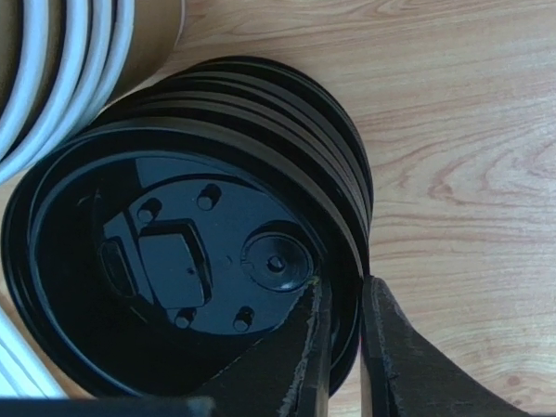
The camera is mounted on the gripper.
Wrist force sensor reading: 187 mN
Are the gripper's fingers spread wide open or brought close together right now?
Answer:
The gripper is nearly closed, with only a narrow gap between its fingertips.
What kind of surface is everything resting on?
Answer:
Everything is resting on a light brown surface with a wood-grain pattern.
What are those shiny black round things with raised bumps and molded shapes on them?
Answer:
They look like a stack of black plastic lids.
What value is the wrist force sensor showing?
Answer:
The wrist force sensor is showing 187 mN.
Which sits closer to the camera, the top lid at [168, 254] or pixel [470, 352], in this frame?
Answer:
The top lid at [168, 254]
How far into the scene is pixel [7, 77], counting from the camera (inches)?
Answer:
4.1 inches
